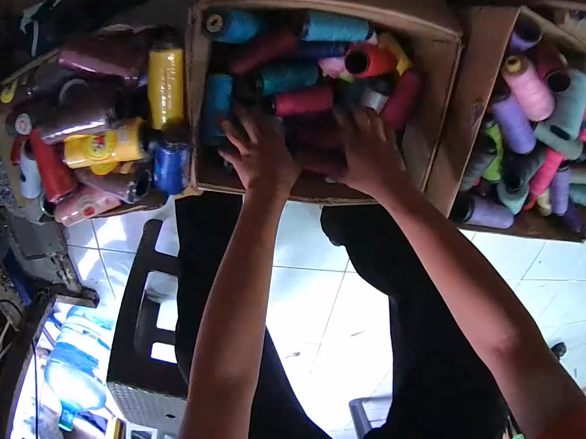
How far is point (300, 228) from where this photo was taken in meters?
0.879

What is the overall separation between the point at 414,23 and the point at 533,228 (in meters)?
0.445

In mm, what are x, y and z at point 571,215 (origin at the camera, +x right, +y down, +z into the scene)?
(610, -21, 483)

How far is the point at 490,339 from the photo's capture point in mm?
223

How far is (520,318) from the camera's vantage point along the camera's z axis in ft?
0.698

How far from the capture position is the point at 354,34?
38.4 cm

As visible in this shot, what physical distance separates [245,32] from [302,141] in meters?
0.200

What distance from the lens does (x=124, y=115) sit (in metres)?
0.306

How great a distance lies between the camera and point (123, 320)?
0.570 meters

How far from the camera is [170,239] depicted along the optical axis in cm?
75.0

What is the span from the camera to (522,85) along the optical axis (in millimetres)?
295

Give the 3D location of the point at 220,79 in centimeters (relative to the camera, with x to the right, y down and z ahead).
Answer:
(-11.8, -21.8, 44.4)

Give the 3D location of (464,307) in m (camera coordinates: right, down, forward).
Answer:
(0.168, 0.086, 0.263)

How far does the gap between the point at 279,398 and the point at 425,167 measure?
16.56 inches

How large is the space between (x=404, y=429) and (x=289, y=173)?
0.400 m

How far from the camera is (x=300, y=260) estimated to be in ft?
3.023
